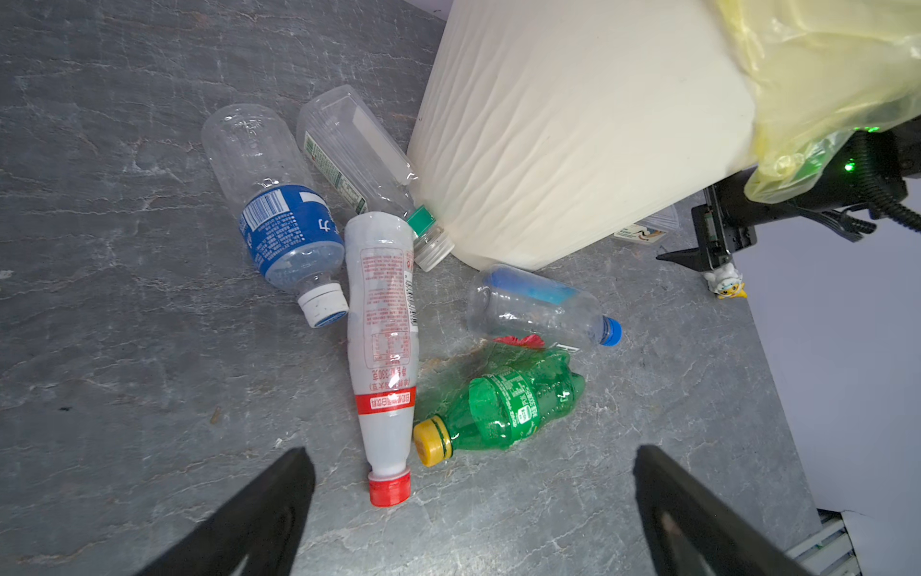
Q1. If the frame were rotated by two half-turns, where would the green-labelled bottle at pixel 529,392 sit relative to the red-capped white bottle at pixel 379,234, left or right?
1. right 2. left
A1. 1

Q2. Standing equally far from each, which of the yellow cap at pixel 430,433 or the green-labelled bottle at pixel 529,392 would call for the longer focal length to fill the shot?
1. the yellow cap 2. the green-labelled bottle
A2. 1

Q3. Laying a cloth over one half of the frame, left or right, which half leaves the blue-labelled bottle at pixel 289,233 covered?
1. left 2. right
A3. 1

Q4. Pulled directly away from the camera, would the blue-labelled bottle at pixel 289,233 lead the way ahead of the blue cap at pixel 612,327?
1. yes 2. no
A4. 2

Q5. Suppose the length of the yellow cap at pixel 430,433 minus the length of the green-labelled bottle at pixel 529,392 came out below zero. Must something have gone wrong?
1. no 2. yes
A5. 1

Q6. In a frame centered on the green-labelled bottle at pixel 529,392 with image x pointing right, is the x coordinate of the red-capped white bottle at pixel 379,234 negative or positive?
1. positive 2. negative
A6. 2

